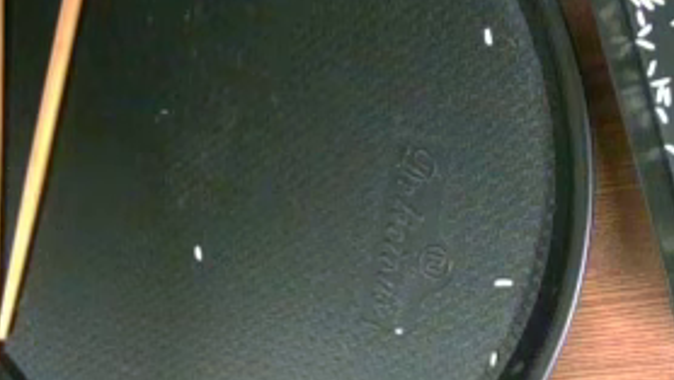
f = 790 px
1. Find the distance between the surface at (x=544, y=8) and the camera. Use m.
Its depth is about 0.278m.
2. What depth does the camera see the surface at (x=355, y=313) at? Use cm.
The surface at (x=355, y=313) sits about 34.7cm away.
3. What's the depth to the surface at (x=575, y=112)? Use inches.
Roughly 11.0in.
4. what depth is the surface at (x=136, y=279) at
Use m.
I'd say 0.393m.
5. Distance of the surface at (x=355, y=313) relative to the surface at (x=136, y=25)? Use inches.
I get 6.5in.
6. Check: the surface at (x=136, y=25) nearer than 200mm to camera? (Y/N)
N
